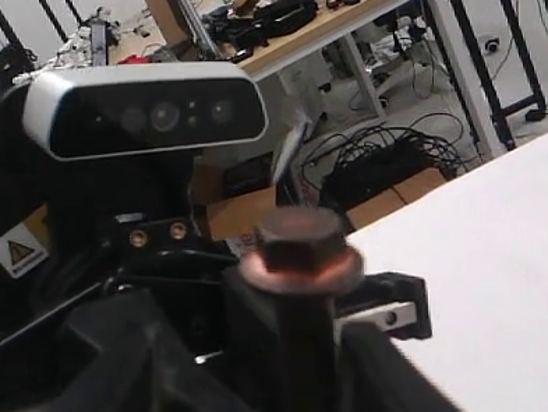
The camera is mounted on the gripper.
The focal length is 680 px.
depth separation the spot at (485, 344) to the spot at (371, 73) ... 2.827 m.
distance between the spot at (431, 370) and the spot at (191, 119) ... 0.356 m.
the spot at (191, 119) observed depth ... 0.216 m.
